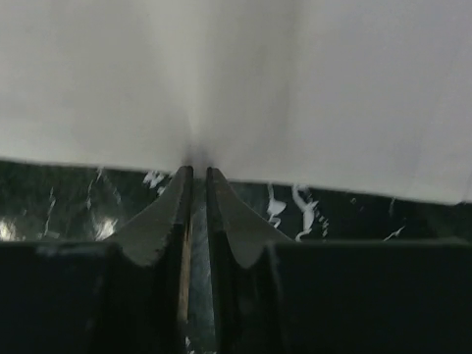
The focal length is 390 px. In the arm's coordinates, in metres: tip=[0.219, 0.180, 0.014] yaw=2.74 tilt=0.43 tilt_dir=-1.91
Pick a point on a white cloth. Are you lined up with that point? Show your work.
White cloth: pixel (313, 37)
Spot straight below the gripper: (199, 172)
Gap right in the image ≈ 0.040 m
Gap up in the image ≈ 0.053 m
Image right, in the arm's axes = (cos(yaw), sin(yaw)) = (cos(2.74), sin(2.74)) = (-0.920, 0.391)
Image up, in the arm's axes = (-sin(yaw), cos(yaw)) = (-0.391, -0.920)
Move = gap right × image right + gap up × image up = 0.040 × (-0.920, 0.391) + 0.053 × (-0.391, -0.920) = (-0.058, -0.033) m
New position = tip + move = (0.219, 0.180) + (-0.058, -0.033) = (0.161, 0.147) m
Length of the move = √((-0.058)² + (-0.033)²) = 0.067 m
Lined up (within 0.02 m)? 0.067 ≥ 0.02, so no
